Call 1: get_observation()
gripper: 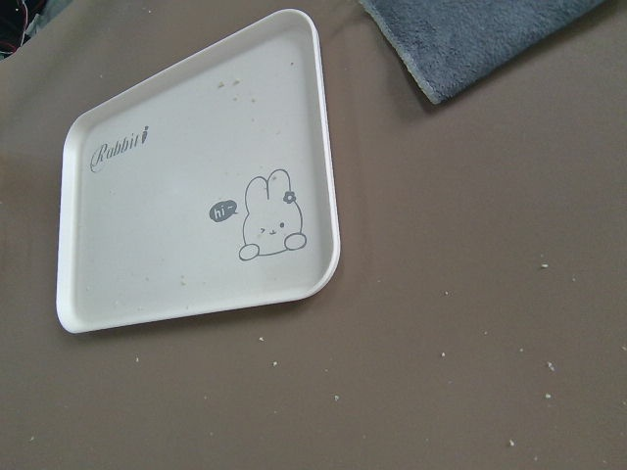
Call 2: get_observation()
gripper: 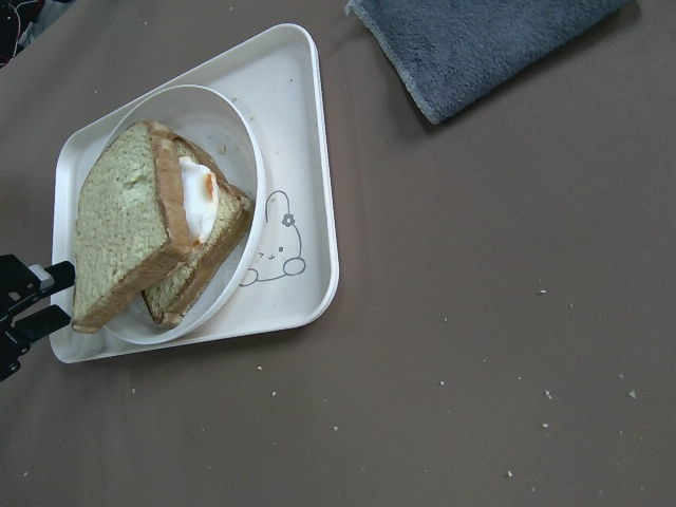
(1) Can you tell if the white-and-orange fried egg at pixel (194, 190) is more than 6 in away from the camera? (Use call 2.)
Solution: Yes
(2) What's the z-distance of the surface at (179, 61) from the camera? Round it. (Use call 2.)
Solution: ~17 in
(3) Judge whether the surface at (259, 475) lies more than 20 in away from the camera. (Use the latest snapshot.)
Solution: No
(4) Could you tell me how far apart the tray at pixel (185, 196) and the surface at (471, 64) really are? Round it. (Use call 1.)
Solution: ~10 in
